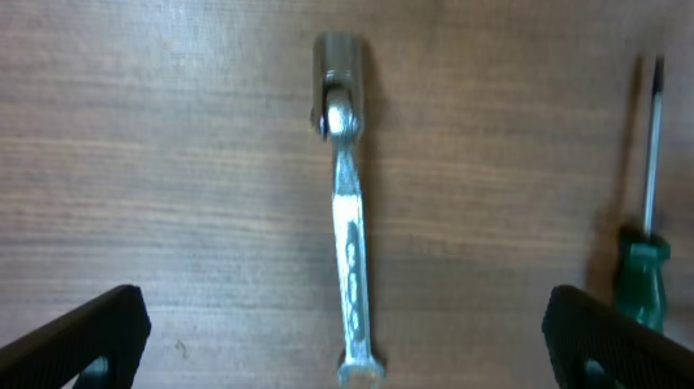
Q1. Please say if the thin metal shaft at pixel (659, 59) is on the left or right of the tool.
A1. right

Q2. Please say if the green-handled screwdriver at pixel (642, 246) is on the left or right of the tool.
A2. right

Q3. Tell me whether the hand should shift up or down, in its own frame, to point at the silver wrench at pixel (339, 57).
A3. up

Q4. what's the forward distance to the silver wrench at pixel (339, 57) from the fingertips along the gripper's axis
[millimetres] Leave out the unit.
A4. 62

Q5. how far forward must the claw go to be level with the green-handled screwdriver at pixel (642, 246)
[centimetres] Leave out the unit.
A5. 5.2

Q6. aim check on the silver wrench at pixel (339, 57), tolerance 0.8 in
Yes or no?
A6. no

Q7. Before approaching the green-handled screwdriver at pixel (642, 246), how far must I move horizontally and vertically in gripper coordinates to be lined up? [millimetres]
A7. 107 right / 25 down

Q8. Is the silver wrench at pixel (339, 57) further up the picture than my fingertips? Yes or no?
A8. yes

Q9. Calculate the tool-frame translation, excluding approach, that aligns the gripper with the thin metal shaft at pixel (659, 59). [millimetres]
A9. 109 right / 38 up

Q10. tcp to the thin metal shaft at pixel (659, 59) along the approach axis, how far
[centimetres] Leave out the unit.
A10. 7.6

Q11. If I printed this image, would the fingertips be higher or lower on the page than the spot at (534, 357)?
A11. higher

